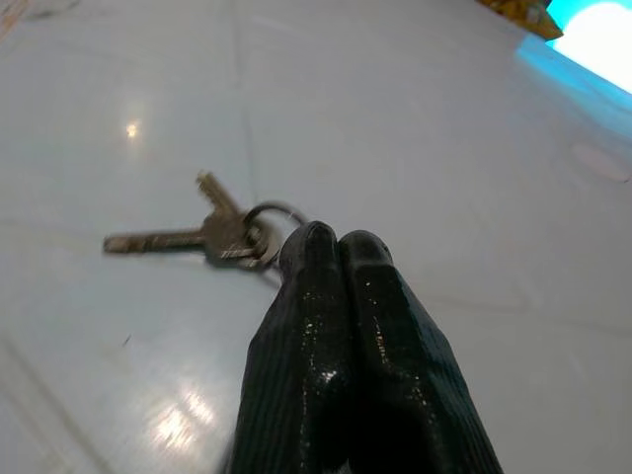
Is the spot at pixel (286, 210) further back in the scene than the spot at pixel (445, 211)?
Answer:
no
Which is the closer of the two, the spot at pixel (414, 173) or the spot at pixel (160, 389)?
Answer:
the spot at pixel (160, 389)
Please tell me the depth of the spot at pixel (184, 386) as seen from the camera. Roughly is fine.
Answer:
4 inches
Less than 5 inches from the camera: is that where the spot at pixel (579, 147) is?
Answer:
no
